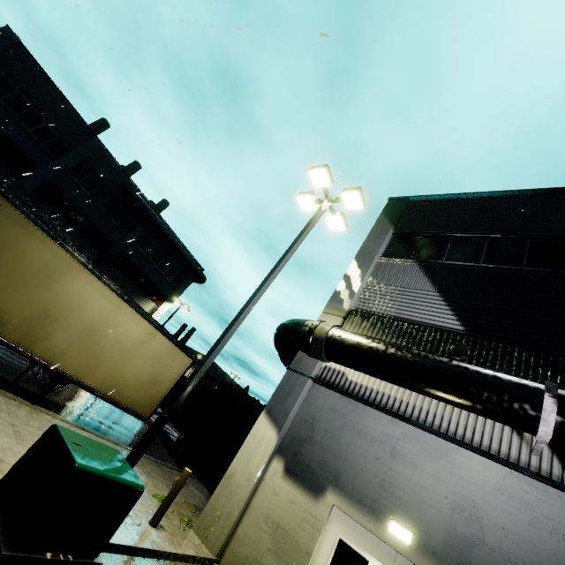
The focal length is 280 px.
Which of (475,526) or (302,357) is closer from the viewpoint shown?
(475,526)

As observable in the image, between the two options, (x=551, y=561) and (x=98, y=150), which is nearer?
(x=551, y=561)

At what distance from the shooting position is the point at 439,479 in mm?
6277

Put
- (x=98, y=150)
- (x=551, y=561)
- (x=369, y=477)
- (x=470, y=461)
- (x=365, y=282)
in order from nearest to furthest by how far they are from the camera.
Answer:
(x=551, y=561)
(x=470, y=461)
(x=369, y=477)
(x=365, y=282)
(x=98, y=150)

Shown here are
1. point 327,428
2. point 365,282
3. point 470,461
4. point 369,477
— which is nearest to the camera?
point 470,461

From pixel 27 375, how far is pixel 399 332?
14151 mm

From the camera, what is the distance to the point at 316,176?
908 centimetres

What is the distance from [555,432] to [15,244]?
12.3 m

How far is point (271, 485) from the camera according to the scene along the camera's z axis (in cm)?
756

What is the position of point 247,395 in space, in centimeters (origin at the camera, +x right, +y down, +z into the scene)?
(-899, 2924, 7281)

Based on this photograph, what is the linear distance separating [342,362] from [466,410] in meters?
2.96

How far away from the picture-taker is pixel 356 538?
6230 mm

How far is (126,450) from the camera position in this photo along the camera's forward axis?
9734 mm

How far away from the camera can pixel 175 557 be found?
5852 mm

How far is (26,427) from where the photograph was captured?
21.3ft

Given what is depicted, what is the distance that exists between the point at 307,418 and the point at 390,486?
267 centimetres

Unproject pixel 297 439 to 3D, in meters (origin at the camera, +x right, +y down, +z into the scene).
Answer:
(0.44, 4.50, 8.12)

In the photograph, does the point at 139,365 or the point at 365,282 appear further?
the point at 365,282

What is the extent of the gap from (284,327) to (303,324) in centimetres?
76

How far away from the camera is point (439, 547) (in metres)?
5.58

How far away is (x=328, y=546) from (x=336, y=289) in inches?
301

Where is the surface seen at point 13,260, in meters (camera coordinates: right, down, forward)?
(-6.72, -0.54, 7.06)

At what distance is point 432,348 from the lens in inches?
329
